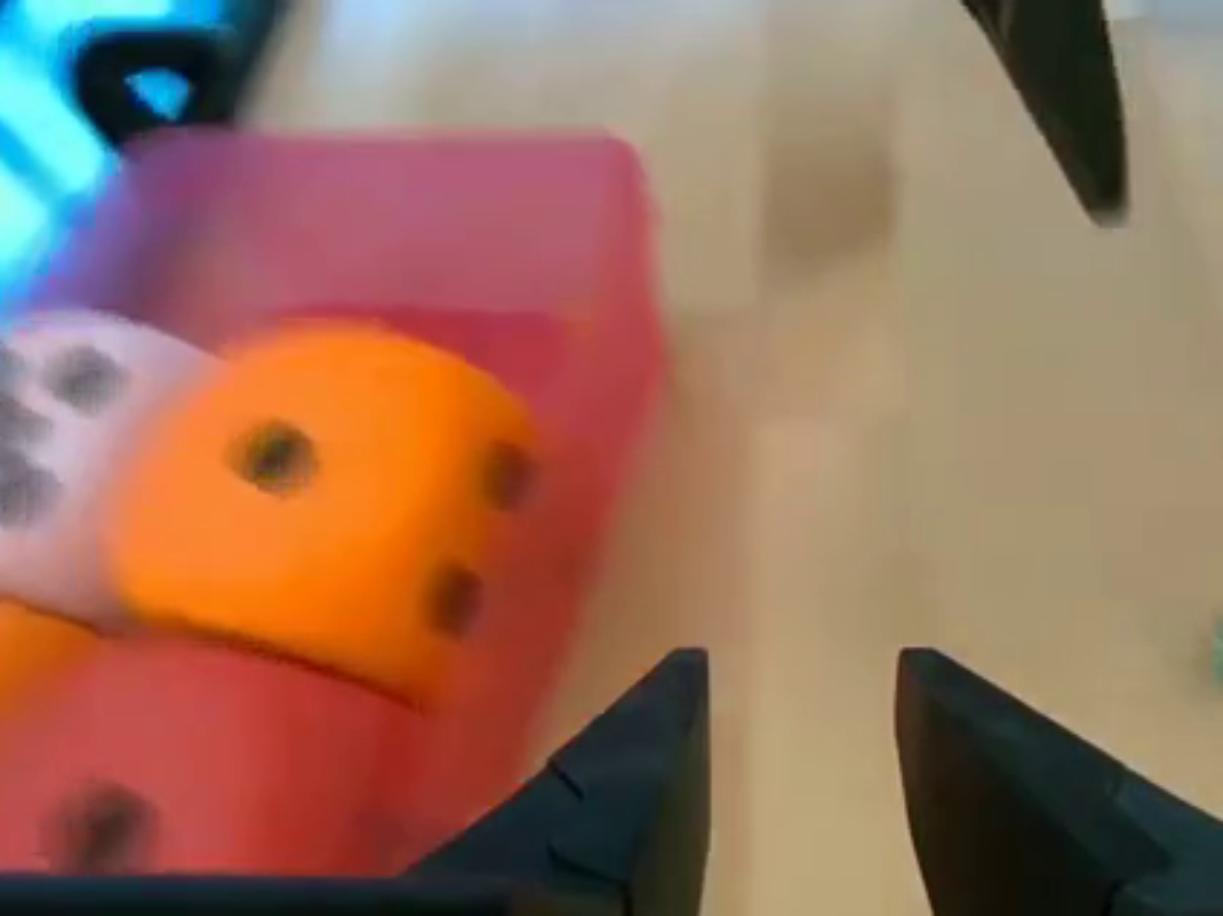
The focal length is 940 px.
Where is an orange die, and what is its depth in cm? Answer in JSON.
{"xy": [328, 475], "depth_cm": 19.7}
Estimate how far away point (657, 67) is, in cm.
37.9
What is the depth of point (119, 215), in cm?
28.7
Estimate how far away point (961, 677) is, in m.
0.097
